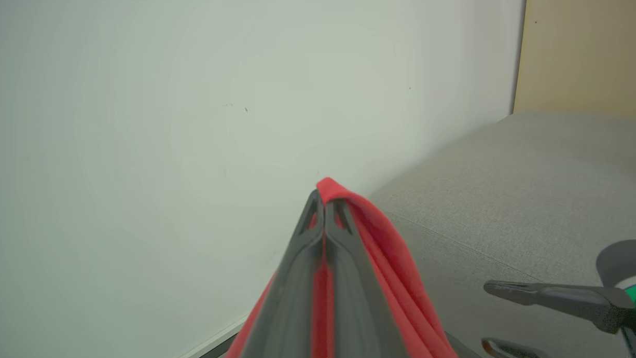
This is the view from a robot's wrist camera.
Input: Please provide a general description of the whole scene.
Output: A dark gripper in the foreground holds a piece of red fabric between its fingers. Behind it are a plain white wall and a grey, textured surface that appears upholstered, with a beige panel at the upper right. Part of another dark, gripper-like device is visible at the lower right.
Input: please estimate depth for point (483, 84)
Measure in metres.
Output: roughly 1.137 m
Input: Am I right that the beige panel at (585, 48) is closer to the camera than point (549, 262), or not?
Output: no
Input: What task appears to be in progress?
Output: Handling a piece of cloth
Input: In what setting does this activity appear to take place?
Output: The activity appears to take place indoors, beside a white wall and a grey, upholstered-looking surface.
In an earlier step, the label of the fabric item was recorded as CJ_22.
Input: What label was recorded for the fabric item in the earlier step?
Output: The label recorded for the fabric item was CJ_22.
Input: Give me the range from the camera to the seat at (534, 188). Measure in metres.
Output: roughly 0.521 m
